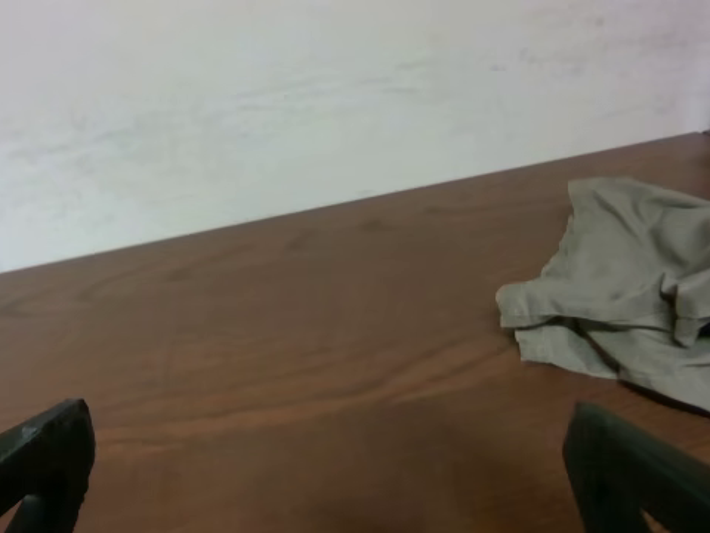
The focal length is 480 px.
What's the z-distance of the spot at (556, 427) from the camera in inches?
11.4 in
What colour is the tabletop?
The tabletop is brown.
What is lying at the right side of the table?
A crumpled piece of fabric
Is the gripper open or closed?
Open
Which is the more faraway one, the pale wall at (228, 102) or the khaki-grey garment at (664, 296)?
the pale wall
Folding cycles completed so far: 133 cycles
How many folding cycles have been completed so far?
133 cycles
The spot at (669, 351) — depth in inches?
11.1 in
